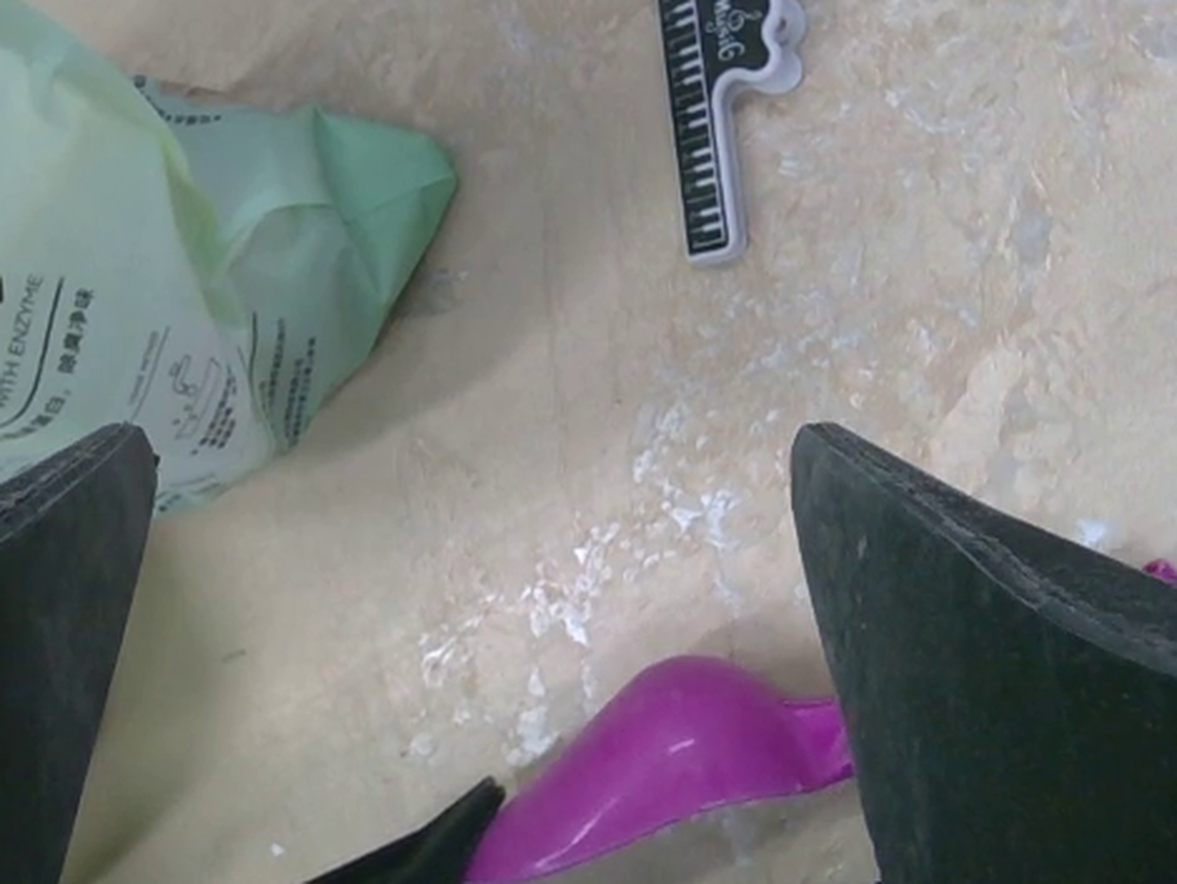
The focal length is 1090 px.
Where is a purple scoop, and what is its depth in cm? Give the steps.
Location: (692, 745)
Endpoints: (620, 693), (662, 826)
Apparent size = √((662 - 620)² + (826 - 693)²) = 139 px
Actual size ≈ 3.8 cm
Depth = focal length × actual size / apparent size = 1090 × 3.8 / 139 = 29.8 cm
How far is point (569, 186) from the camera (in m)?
0.39
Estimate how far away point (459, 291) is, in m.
0.41
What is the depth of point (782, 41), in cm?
34.6
